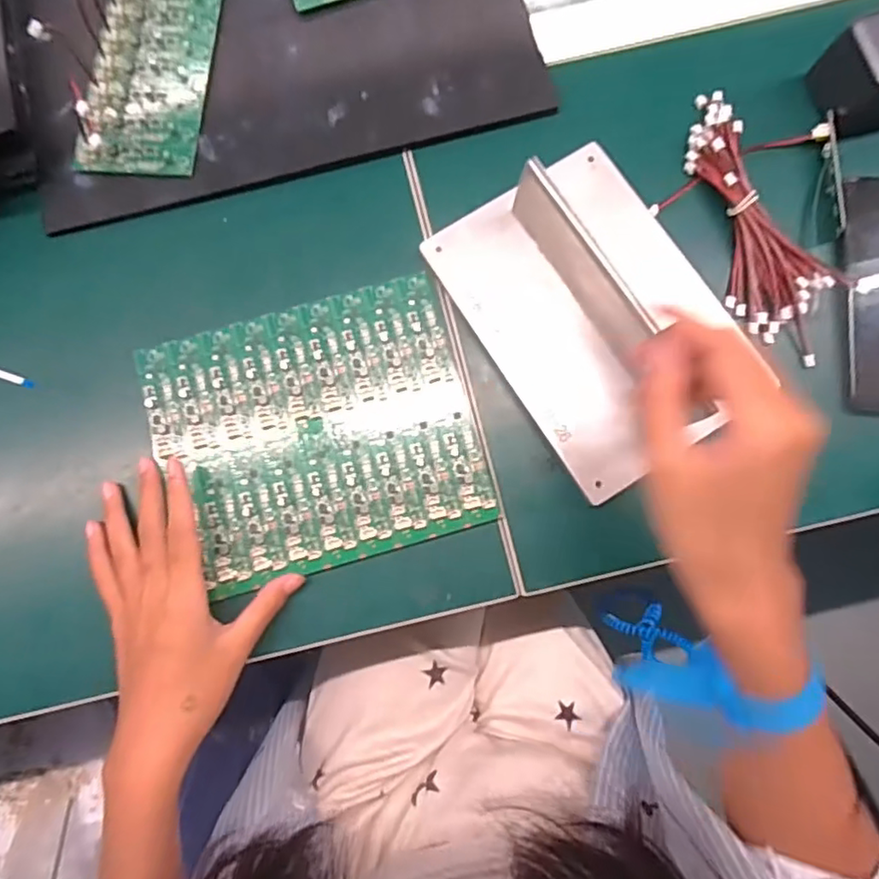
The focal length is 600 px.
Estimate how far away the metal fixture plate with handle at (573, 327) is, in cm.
36.6
